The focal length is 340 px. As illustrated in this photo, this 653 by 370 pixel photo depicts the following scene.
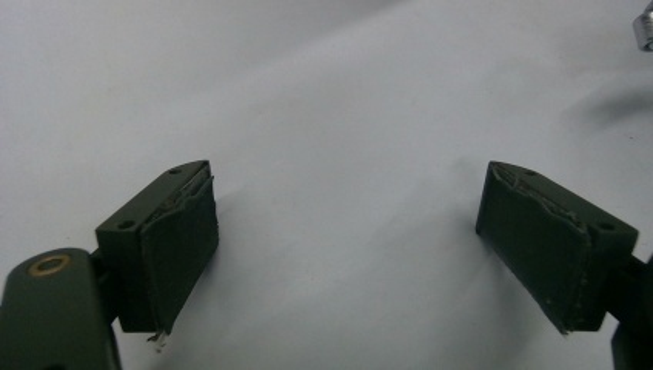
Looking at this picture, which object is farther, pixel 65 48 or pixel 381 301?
pixel 65 48

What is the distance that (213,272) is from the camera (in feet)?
0.31

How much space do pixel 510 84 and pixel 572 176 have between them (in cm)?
4.1

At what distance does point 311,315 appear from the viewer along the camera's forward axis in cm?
9.1

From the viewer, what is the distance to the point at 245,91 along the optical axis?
0.12 metres

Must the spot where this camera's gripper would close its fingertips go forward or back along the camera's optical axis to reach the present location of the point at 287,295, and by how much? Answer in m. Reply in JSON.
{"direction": "back", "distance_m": 0.018}

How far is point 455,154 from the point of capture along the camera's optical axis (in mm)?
113

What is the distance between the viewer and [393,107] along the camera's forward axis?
122mm

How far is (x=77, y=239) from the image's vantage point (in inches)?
3.91

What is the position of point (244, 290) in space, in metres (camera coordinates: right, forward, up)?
(-0.023, 0.094, -0.030)

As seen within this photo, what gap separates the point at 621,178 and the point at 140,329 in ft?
0.47

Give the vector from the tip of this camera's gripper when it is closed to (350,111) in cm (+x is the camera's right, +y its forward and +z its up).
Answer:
(-0.1, 0.9, 2.8)

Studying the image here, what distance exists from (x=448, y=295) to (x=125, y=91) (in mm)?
131

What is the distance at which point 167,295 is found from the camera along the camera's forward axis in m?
0.07

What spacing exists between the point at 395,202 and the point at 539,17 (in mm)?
112

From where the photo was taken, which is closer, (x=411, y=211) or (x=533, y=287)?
(x=533, y=287)

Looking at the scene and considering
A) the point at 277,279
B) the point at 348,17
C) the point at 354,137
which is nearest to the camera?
the point at 277,279

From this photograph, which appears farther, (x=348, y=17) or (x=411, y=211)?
(x=348, y=17)

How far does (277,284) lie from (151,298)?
1.48 inches

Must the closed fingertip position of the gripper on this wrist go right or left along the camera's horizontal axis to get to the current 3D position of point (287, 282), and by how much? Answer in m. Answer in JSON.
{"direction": "left", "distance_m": 0.021}

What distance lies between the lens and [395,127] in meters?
0.12

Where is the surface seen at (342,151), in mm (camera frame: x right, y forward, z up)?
(5, 113, 11)

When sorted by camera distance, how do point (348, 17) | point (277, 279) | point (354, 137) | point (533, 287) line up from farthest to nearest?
point (348, 17) → point (354, 137) → point (277, 279) → point (533, 287)

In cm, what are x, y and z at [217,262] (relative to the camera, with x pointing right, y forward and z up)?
(-3.2, 9.7, -2.2)

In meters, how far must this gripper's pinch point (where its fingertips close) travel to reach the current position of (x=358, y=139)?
0.02

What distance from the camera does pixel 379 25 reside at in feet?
0.46
